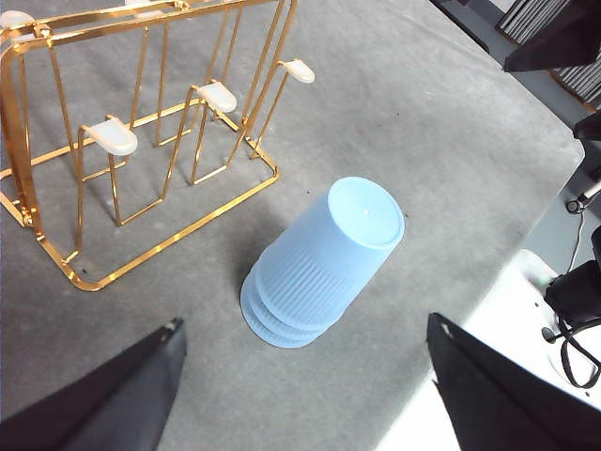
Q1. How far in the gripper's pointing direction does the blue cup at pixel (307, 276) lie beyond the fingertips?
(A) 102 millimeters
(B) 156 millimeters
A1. B

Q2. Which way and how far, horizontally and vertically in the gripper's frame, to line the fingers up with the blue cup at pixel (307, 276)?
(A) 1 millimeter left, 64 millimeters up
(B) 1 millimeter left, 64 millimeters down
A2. B

